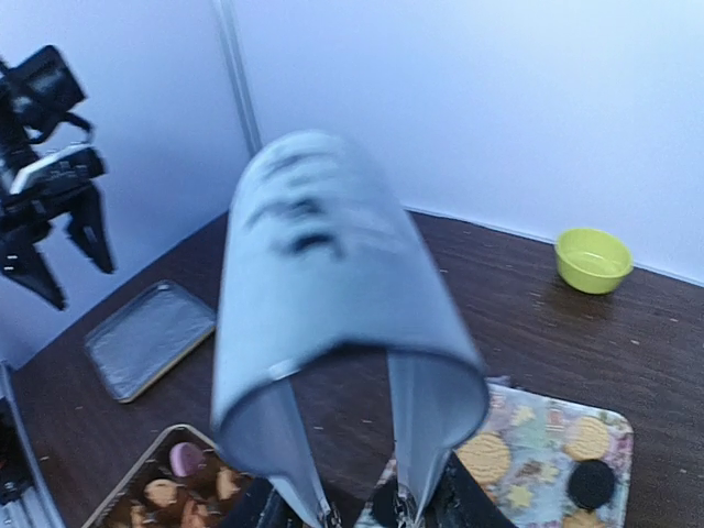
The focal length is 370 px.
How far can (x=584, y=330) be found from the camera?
393 mm

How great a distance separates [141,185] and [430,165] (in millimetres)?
550

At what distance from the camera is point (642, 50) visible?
0.328m

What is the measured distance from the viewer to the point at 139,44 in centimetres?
53.9

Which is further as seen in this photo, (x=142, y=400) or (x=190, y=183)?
(x=190, y=183)

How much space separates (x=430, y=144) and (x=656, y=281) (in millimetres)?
428

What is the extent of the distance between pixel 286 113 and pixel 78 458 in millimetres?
718

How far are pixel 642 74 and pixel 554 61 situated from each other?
12.6 cm

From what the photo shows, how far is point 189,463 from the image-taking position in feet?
0.922

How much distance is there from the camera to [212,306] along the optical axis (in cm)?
52.2

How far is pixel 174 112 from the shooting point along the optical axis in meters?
0.653

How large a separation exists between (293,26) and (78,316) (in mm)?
685

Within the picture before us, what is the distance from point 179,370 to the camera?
426 mm

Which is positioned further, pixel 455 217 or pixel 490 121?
pixel 455 217

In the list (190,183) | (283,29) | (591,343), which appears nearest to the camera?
(591,343)

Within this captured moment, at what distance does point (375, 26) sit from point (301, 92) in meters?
0.219

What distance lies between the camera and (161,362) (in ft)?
1.427

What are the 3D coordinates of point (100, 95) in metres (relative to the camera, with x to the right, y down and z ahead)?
(-0.461, -0.298, 0.513)

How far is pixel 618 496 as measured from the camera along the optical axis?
223 mm

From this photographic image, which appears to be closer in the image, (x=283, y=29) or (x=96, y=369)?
(x=96, y=369)

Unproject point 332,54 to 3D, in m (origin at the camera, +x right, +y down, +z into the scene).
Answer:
(-0.045, -0.372, 0.601)

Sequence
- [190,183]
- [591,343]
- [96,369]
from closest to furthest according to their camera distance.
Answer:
1. [591,343]
2. [96,369]
3. [190,183]

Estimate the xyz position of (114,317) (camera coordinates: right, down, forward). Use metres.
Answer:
(-0.393, 0.091, 0.513)
